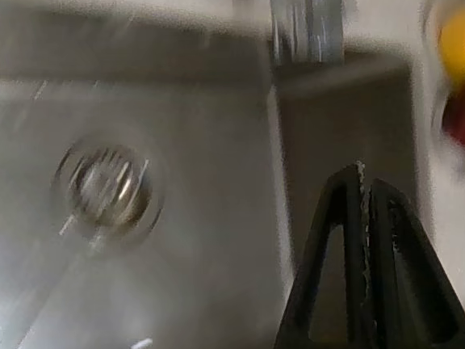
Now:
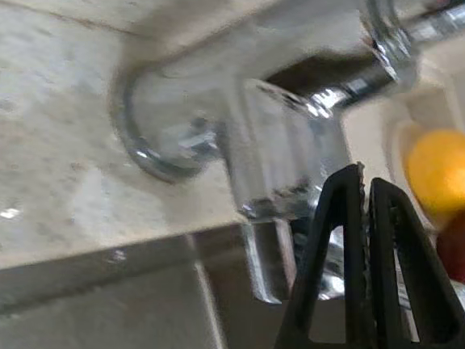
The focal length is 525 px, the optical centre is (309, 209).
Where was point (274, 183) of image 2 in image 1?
out of view
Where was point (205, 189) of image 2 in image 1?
[258, 5]
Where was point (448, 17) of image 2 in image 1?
out of view
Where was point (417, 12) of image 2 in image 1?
out of view
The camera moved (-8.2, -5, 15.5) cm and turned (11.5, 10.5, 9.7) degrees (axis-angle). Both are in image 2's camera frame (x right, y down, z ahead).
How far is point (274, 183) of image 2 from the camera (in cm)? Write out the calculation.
Match in image 1: out of view, so can't triangulate
Estimated depth ~ 20.2 cm
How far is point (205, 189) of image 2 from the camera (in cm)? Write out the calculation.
Match in image 1: (258, 5)
Lens distortion: small
With the camera's turn undone = (258, 5) rotated by (-11.5, -10.5, -9.7) degrees = (139, 132)
Shift in x = 139 - 205 = -66 px
Pixels from centre = 139 - 309 = -170 px
Depth = (focal length * move right - pixels from centre * move ahead) / shift = (525 * (-8.2) - (-170) * 15.5) / (-66) = (-4305 - (-2635)) / (-66) = -1670 / (-66) = 25.3 cm
